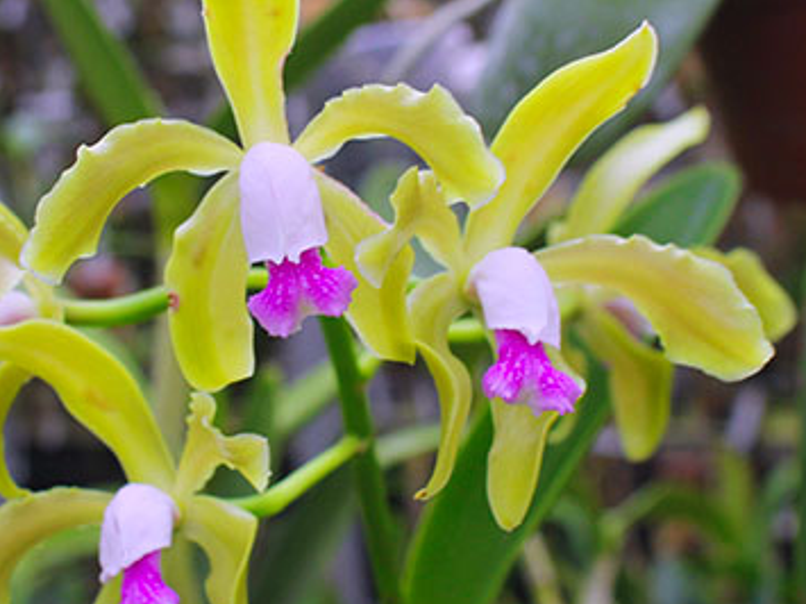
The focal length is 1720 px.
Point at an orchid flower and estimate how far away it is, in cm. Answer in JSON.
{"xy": [536, 275], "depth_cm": 40.2}
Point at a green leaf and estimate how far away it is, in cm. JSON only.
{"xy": [477, 546], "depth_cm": 48.2}
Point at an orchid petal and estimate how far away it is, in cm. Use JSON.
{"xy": [248, 21], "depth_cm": 40.3}
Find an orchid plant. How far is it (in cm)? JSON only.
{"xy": [305, 275], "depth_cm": 38.6}
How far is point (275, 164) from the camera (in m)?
0.394
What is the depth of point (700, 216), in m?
0.559
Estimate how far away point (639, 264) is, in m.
0.424
